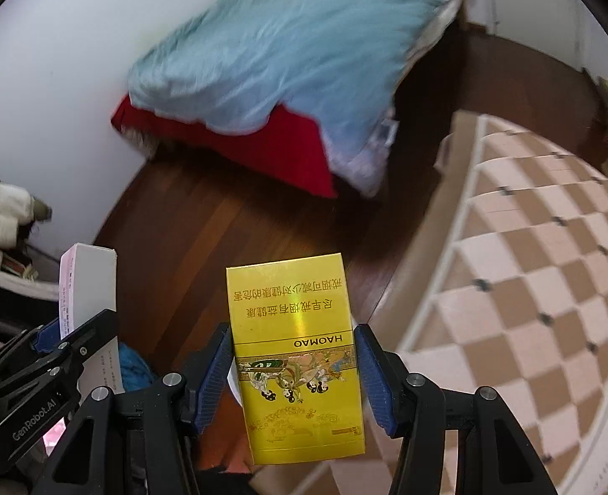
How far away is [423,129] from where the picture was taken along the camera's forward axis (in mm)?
854

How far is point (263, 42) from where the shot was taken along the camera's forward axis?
390mm

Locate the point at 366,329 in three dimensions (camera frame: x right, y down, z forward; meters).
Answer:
(0.027, 0.034, 0.104)

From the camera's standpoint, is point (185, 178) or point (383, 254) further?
point (185, 178)

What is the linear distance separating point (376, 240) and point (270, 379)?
674 mm

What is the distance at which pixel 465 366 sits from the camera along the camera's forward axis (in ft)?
0.571

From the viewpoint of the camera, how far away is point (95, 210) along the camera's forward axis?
1.254 metres

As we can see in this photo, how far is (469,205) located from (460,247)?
0.054 m

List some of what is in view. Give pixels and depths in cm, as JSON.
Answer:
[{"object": "white box", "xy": [90, 279], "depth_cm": 12.3}, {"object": "yellow HAOMAO cigarette pack", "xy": [295, 355], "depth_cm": 10.4}]

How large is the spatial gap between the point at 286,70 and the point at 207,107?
31.8 centimetres

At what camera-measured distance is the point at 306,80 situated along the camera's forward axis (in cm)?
35.0

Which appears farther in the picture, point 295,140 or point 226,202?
point 226,202

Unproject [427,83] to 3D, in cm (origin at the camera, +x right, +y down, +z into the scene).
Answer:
(60.6, -80.6, 97.6)

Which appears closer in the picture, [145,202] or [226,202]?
[226,202]

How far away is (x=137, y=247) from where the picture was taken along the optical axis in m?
1.133

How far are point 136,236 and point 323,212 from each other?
101.7 centimetres

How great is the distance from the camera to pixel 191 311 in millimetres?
842

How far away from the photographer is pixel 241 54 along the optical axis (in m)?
0.412
